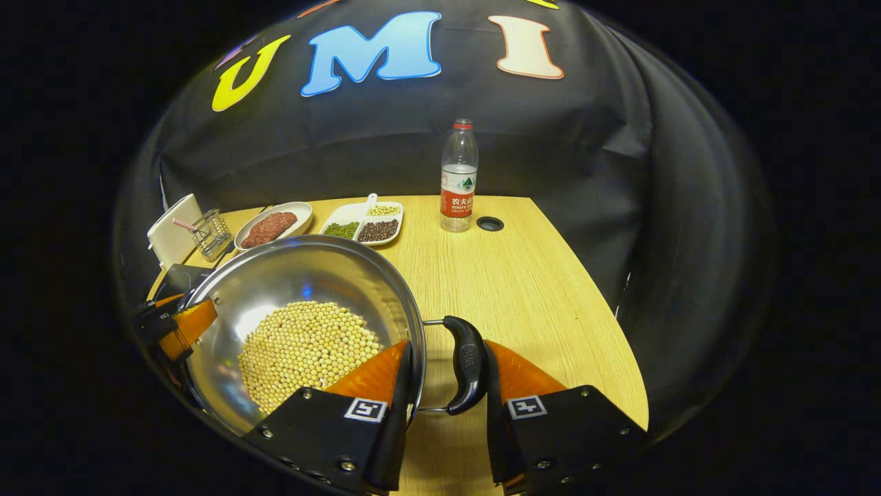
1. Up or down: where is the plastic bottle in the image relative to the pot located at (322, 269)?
up
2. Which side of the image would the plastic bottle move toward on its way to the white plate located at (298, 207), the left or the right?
left
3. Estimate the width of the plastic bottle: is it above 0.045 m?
yes
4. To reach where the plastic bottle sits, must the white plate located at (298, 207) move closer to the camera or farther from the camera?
closer
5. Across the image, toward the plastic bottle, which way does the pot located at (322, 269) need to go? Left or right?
right
